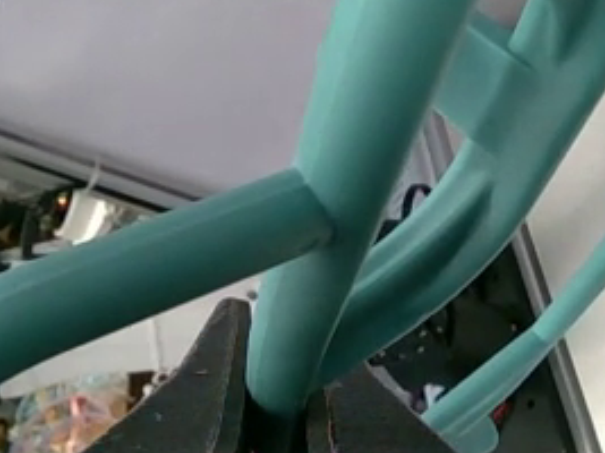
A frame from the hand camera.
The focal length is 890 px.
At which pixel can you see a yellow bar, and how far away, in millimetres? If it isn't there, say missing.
missing

Between the teal bar at x=361, y=214 and the surface at x=270, y=10, what's closest to the camera? If it isn't there, say missing.
the teal bar at x=361, y=214

